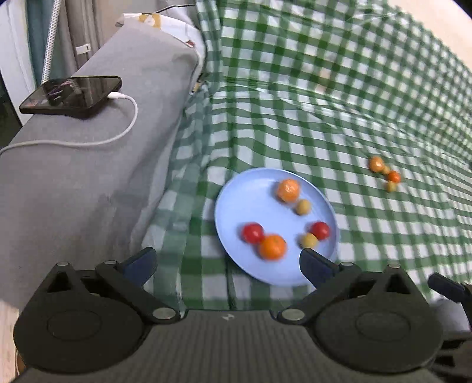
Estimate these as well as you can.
Prompt: Would it be a mistake to say the black smartphone at 79,97 is farther from the camera than the yellow fruit at 309,239?
Response: yes

Prompt: If the plastic-wrapped orange at 289,188 were exchanged with the black smartphone at 79,97, would the plastic-wrapped orange at 289,188 have to travel rightward in the camera's view?
Response: no

Prompt: Would the yellow fruit at 309,239 lead if the black smartphone at 79,97 and the yellow fruit at 309,239 got reeled in toward the camera together?
Response: no

Prompt: Which would a vertical shutter slit moving right-to-left across the frame expose last, the black smartphone at 79,97 or the plastic-wrapped orange at 289,188?
Response: the black smartphone

